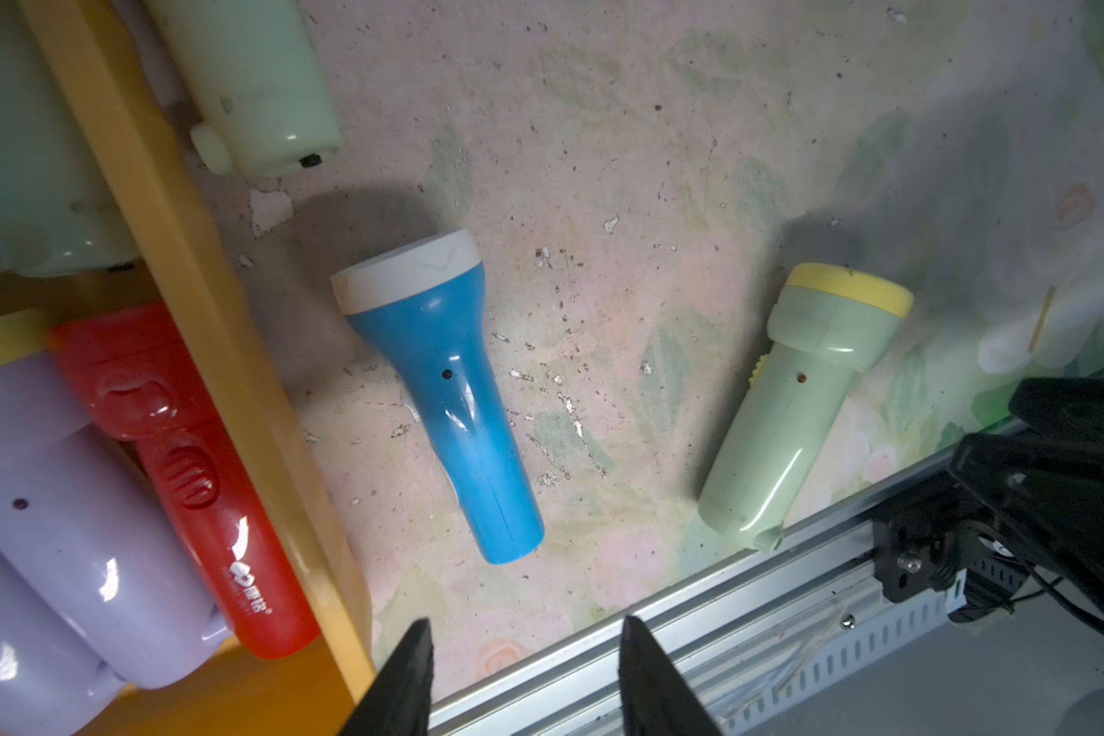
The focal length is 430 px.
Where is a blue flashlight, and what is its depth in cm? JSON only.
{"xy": [409, 297], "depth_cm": 12.3}
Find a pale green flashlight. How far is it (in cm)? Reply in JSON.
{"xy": [838, 315], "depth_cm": 17.5}
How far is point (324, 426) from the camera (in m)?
0.172
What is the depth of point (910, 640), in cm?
30.2
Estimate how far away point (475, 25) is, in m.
0.149
